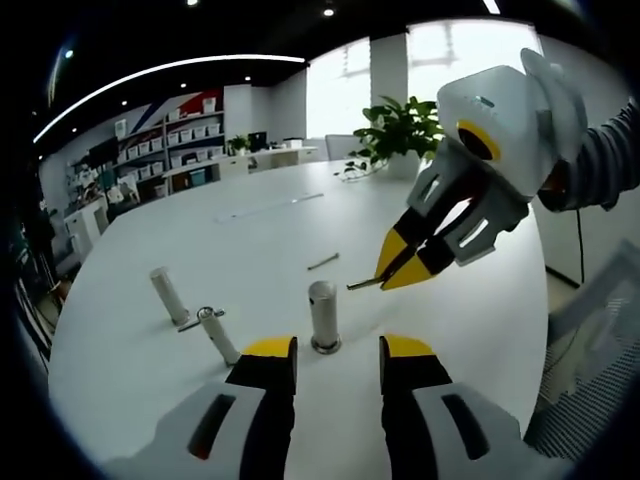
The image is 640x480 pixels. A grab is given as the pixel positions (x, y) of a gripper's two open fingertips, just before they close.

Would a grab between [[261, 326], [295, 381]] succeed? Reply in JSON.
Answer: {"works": false, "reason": "misses"}

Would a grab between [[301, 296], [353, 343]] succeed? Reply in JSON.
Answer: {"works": true}

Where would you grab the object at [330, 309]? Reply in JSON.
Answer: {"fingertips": [[297, 320], [350, 318]]}

